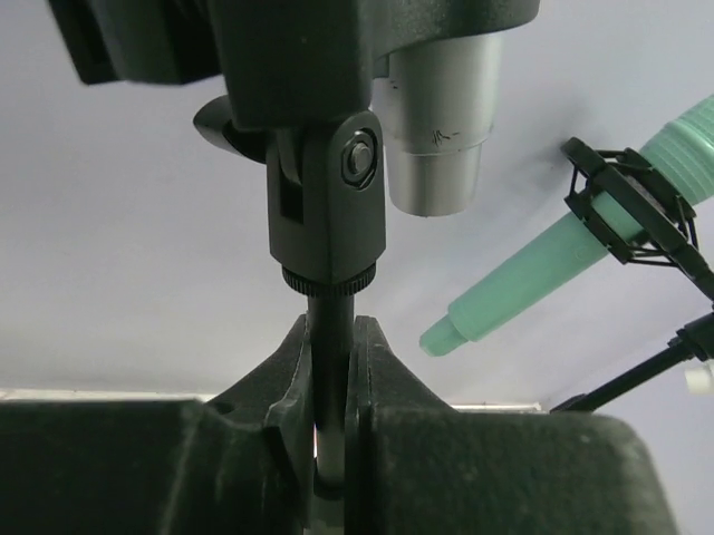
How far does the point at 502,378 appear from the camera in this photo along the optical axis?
0.589 m

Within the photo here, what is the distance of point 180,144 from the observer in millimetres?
170

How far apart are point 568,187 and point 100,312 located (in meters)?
0.296

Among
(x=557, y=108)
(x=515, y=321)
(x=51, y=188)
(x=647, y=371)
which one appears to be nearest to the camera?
(x=51, y=188)

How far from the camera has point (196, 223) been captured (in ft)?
0.662

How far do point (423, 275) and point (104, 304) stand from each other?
7.85 inches

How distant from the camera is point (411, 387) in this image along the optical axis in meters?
0.085

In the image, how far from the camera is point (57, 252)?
18.5 cm

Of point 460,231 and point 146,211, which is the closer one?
point 146,211

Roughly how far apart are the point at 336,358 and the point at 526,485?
0.082m

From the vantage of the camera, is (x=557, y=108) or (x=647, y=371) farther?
(x=647, y=371)

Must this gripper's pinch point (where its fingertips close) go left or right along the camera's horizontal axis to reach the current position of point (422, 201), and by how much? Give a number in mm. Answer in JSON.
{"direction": "right", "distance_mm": 23}

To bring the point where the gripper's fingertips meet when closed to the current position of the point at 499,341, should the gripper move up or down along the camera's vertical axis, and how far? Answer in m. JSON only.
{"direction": "down", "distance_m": 0.057}

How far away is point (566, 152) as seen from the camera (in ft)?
0.792

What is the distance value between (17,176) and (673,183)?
0.290m

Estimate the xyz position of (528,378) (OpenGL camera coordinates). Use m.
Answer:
(0.248, -0.156, -0.642)

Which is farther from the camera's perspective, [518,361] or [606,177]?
[518,361]

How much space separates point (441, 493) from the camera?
29 millimetres

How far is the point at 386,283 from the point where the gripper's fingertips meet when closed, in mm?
157

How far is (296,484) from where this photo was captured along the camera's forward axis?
8.3cm

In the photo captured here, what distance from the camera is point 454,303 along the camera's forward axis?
0.296 m

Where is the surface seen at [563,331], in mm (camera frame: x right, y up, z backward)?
(252, -73, -537)

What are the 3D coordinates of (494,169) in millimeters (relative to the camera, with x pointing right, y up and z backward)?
(78, 60, -253)

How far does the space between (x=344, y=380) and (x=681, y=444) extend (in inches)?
32.10

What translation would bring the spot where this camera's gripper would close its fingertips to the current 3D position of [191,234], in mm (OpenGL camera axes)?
(-73, 37, -56)

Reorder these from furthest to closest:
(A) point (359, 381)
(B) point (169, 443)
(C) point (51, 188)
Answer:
(C) point (51, 188) > (A) point (359, 381) > (B) point (169, 443)

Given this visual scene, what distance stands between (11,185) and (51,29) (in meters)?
0.061
